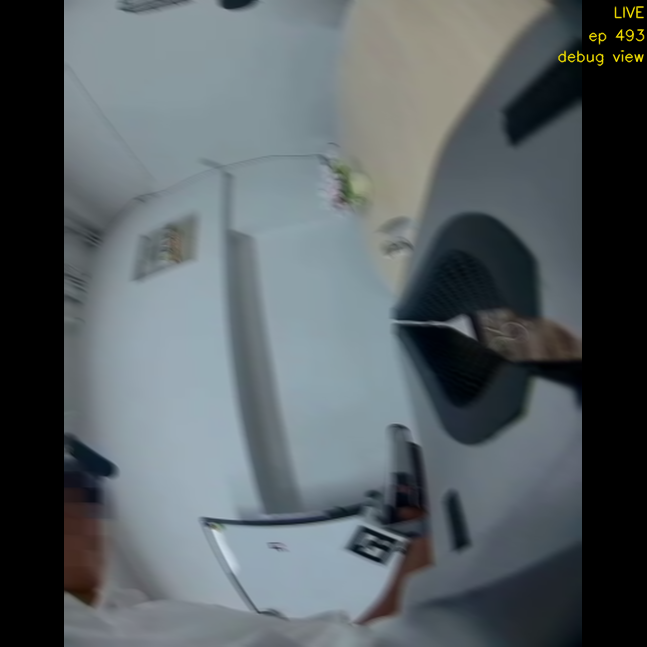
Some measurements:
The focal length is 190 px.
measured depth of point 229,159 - 113.2 cm
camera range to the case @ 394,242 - 52.4 cm
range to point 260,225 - 111.7 cm
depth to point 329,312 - 106.1 cm
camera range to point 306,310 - 106.5 cm
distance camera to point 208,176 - 114.4 cm
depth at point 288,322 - 104.9 cm
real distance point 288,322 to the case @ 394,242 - 70.4 cm
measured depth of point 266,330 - 103.9 cm
